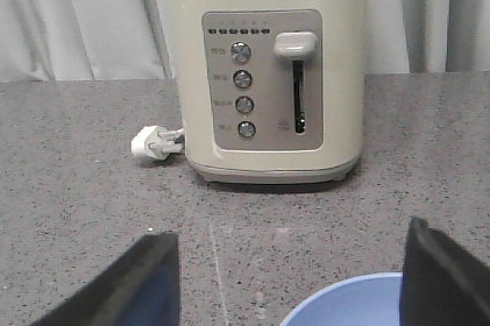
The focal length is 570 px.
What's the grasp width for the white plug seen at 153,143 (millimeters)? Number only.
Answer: 38
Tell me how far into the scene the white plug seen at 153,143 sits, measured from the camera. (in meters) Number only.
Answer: 0.500
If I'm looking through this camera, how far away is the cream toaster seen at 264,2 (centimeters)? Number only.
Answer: 38.4
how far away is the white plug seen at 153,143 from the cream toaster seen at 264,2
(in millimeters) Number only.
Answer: 182
